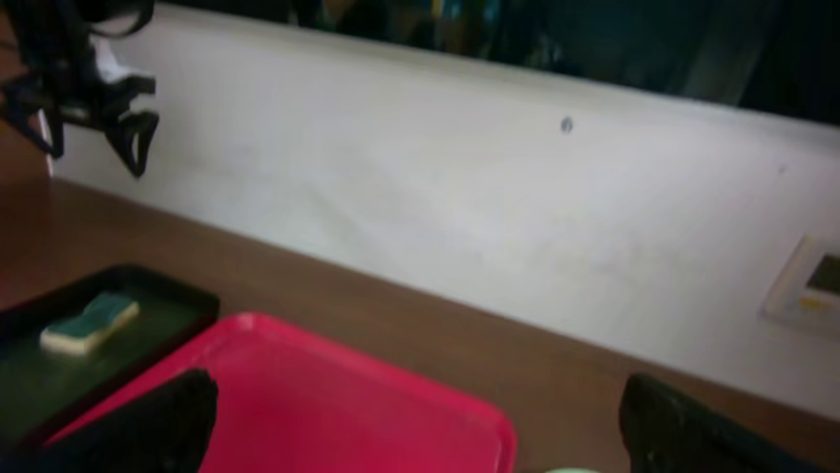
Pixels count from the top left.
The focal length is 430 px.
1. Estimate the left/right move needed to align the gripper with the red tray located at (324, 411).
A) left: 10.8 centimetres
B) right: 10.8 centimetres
A
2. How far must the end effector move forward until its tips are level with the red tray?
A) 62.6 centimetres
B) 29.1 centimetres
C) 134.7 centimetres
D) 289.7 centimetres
B
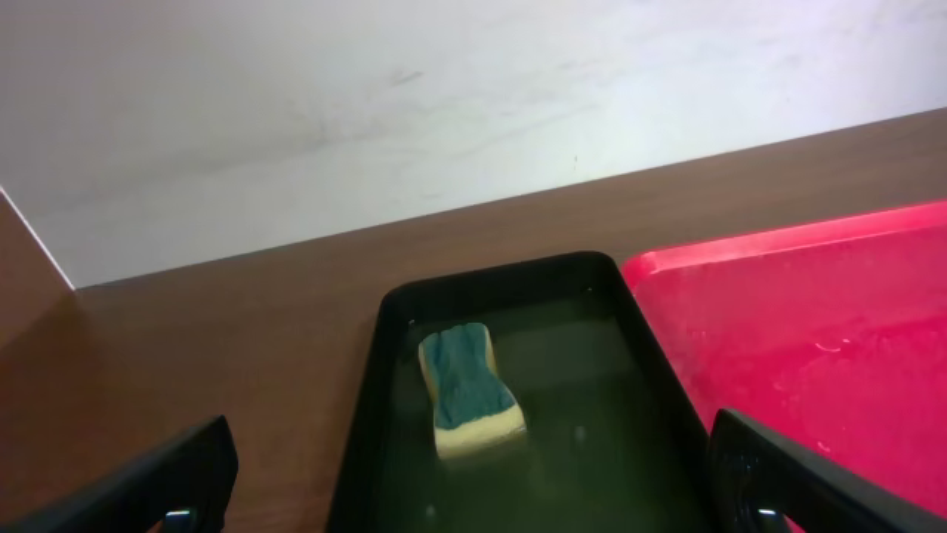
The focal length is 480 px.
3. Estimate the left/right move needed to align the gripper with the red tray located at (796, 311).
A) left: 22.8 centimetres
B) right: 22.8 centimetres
B
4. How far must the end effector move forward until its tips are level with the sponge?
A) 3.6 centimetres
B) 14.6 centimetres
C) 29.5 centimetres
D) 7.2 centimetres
B
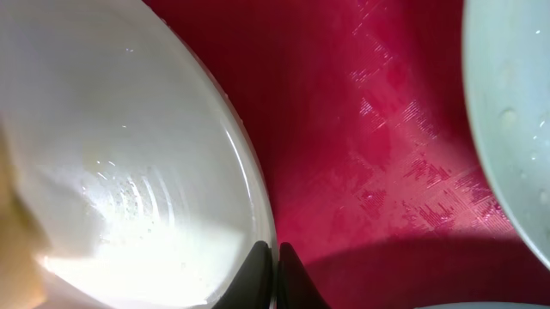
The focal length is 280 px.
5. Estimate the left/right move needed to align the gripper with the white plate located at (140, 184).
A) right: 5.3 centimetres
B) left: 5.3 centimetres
B
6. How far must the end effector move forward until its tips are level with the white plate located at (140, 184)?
2.5 centimetres
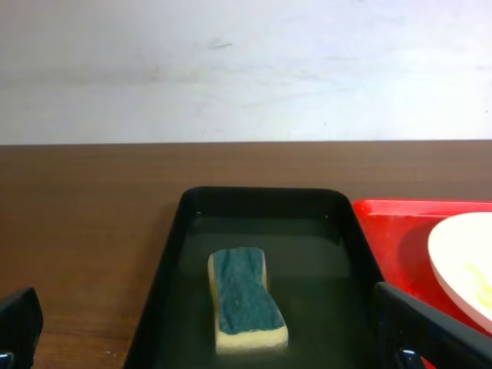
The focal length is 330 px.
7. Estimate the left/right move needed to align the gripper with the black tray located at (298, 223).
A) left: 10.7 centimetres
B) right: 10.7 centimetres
B
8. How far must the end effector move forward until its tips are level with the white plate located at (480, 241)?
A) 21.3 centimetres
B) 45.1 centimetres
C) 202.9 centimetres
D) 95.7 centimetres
A
